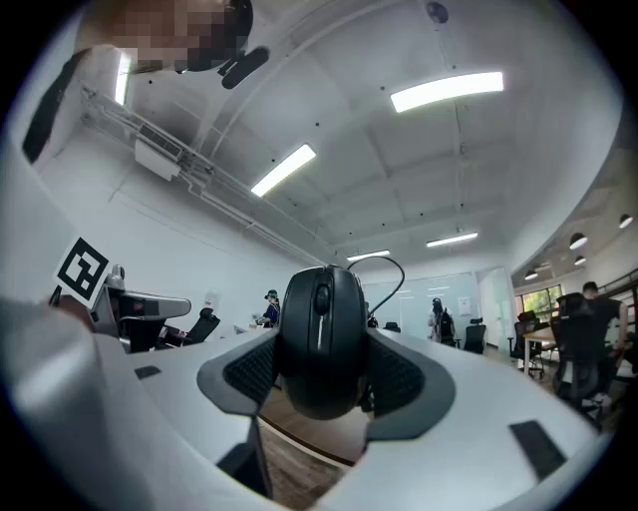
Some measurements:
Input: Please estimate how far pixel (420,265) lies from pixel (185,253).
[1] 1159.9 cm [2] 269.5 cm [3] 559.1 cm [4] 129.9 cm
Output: 3
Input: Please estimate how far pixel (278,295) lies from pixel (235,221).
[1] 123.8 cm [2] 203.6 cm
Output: 2
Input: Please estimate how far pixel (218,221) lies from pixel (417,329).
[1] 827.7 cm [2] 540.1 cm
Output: 2
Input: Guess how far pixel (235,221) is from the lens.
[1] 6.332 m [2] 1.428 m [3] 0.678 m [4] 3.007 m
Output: 4
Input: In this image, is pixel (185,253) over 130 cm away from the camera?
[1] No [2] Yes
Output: 2
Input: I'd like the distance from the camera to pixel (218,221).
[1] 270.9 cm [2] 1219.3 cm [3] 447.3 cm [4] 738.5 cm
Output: 1
